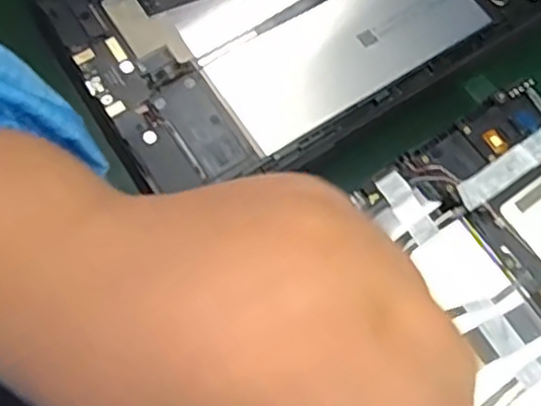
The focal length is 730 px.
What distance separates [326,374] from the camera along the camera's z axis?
13.6 centimetres

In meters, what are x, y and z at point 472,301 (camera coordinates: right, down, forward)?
(0.071, 0.033, 0.253)

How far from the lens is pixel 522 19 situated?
0.33 m

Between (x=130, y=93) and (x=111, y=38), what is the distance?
0.03 meters

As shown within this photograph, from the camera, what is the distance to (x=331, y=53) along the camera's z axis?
323 millimetres

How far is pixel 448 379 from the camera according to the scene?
0.15 metres

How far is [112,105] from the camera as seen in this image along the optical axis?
1.019 feet

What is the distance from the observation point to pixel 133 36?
12.77 inches

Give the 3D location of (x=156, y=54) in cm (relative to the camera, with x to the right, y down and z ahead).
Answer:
(-4.9, -6.7, 31.9)

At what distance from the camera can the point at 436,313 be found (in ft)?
0.52

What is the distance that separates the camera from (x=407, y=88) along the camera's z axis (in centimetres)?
31.7

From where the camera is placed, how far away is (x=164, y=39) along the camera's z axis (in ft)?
1.06

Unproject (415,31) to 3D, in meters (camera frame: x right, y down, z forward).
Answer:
(0.067, -0.079, 0.324)
